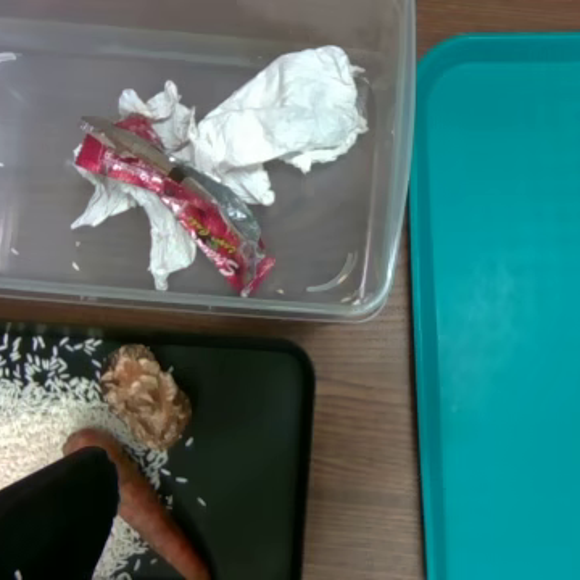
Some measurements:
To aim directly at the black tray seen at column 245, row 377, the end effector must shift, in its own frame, down.
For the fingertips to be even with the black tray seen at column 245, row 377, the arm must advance 21 cm.
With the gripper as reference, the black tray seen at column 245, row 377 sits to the left.
